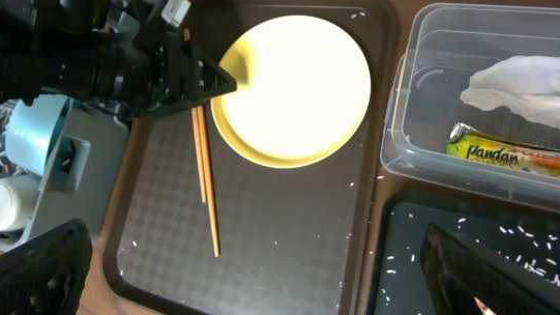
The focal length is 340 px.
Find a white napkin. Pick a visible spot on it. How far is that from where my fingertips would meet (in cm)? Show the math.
Where the fingertips would meet: at (250, 250), depth ≈ 9.5 cm
White napkin: at (534, 85), depth ≈ 29.7 cm
Forward = object depth − fingertip depth = 29.7 − 9.5 = 20.2 cm
Right of the fingertips ≈ 25.3 cm
Down from the fingertips ≈ -7.2 cm
Straight-line distance = √(forward² + right² + down²) = √(20.2² + 25.3² + (-7.2)²) = 33.2 cm
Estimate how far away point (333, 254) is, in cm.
34.3
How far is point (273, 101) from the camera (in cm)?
40.8
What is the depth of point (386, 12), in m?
0.389
